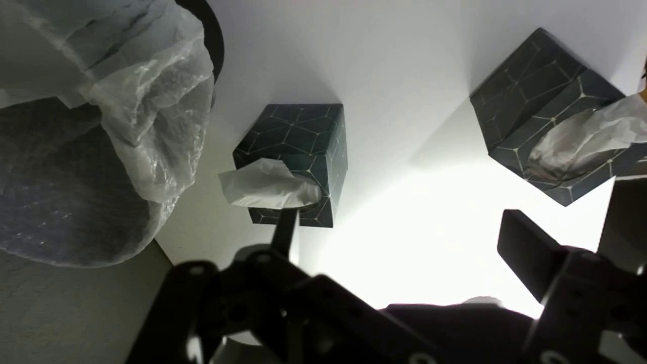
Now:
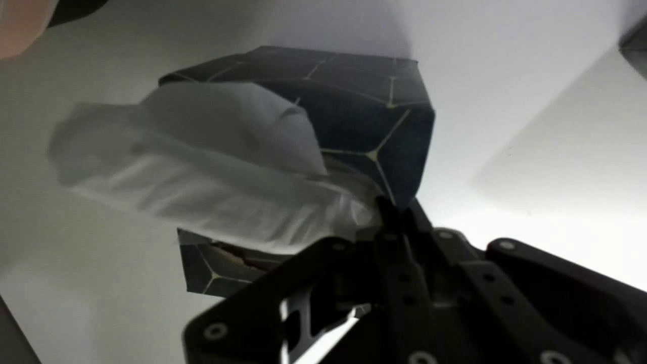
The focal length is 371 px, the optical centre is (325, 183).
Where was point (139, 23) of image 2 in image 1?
[224, 93]
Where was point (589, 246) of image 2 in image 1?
[471, 190]
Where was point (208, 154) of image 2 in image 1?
[287, 185]
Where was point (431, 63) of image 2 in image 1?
[380, 108]
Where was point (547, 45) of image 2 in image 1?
[435, 99]
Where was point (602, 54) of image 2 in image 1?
[462, 102]
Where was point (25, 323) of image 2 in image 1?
[162, 249]
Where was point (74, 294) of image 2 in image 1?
[191, 231]
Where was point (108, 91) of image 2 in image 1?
[208, 125]
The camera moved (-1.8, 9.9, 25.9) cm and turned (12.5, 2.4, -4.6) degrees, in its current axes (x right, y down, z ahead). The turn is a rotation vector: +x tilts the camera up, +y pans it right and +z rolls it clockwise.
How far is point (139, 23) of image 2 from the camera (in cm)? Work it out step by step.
In image 1: (224, 93)
Lens distortion: small
With the camera's turn undone = (224, 93) rotated by (-12.5, -2.4, 4.6) degrees = (215, 167)
Disparity in y = 167 − 23 = 144 px
Pixels from centre = 167 − 183 = -16 px
Depth = (focal length × move down − pixels from centre × move ahead) / disparity = (371 × 9.9 − (-16) × 25.9) / 144 = (3672.9 − (-414.4)) / 144 = 4087.3 / 144 = 28.4 cm
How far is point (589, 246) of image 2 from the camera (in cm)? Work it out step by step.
In image 1: (471, 190)
Lens distortion: small
With the camera's turn undone = (471, 190) rotated by (-12.5, -2.4, 4.6) degrees = (453, 283)
Disparity in x = 453 − 589 = -136 px
Pixels from centre = 453 − 325 = 128 px
Depth = (focal length × move right − pixels from centre × move ahead) / disparity = (371 × (-1.8) − 128 × 25.9) / (-136) = (-667.8 − 3315.2) / (-136) = -3983 / (-136) = 29.3 cm
